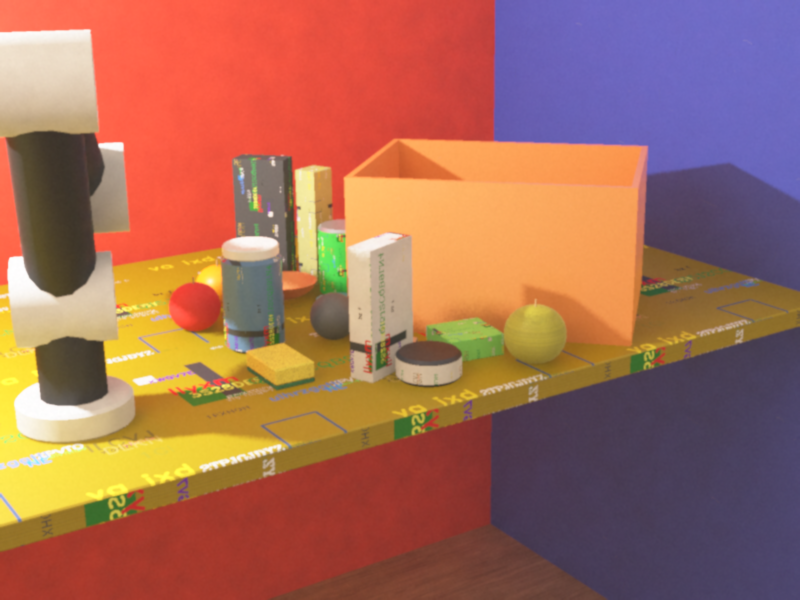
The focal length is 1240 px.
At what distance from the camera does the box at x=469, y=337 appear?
It's about 5.4 feet away.

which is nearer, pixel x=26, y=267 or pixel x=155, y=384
Pretty sure it's pixel x=26, y=267.

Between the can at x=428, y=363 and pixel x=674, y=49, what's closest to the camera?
The can at x=428, y=363 is closer.

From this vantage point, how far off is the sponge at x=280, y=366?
Depth: 5.1 feet.

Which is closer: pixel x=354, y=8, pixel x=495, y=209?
Pretty sure it's pixel x=495, y=209.

